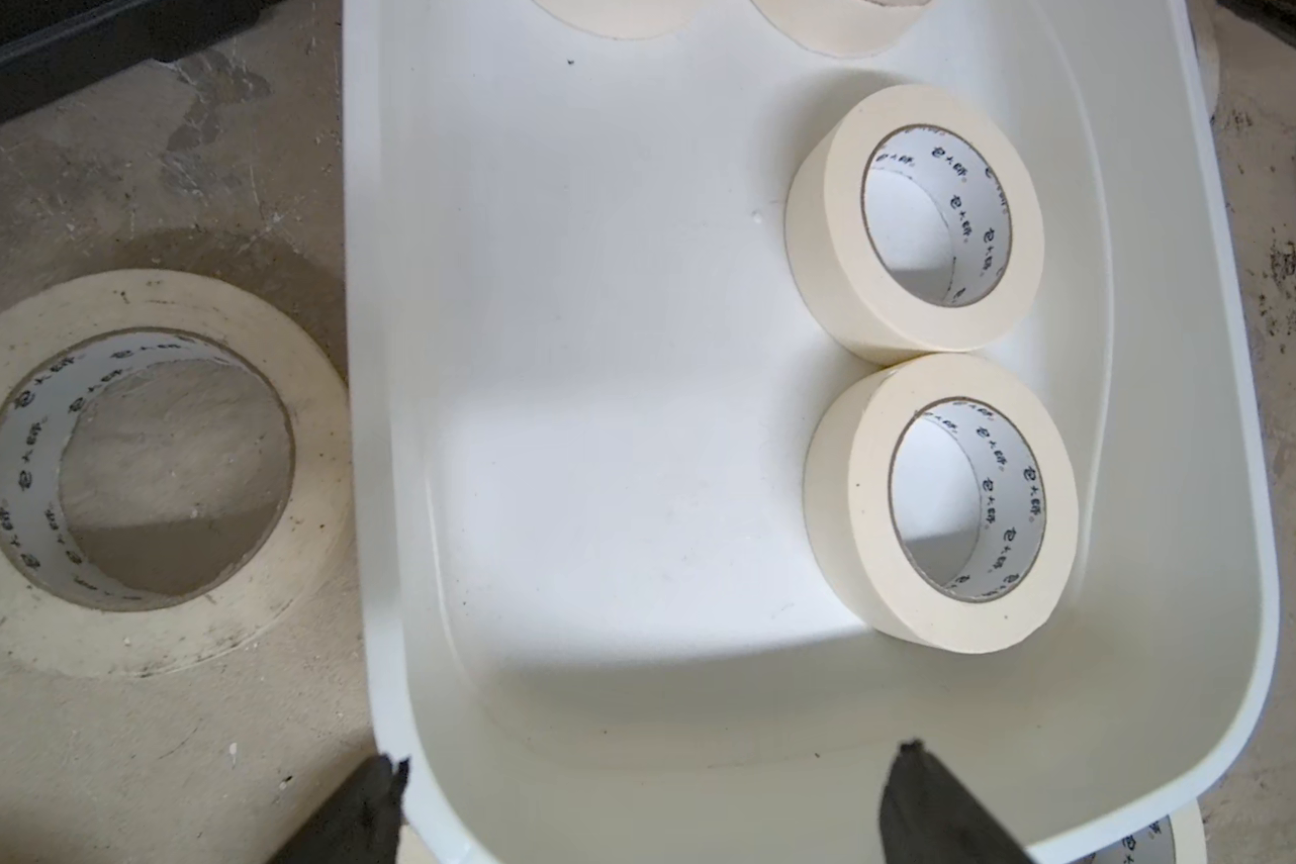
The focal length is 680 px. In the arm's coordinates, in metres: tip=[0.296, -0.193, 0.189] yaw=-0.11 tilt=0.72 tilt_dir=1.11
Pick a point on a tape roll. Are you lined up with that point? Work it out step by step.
Tape roll: pixel (8, 570)
Spot straight below the gripper: (523, 647)
Offset right in the picture: about -0.148 m
Offset up in the picture: about 0.027 m
Picture right, in the arm's axes = (cos(yaw), sin(yaw)) = (cos(-0.11), sin(-0.11)) = (0.994, -0.110)
Picture up, in the arm's axes = (-sin(yaw), cos(yaw)) = (0.110, 0.994)
Move = offset right * picture right + offset up * picture up = -0.148 * (0.994, -0.110) + 0.027 * (0.110, 0.994) = (-0.144, 0.043) m
Target = tip + move = (0.296, -0.193) + (-0.144, 0.043) = (0.152, -0.150) m
Length of the move = sqrt((-0.144)^2 + 0.043^2) = 0.150 m
Lined up (within 0.02 m)? 0.150 >= 0.02, so no
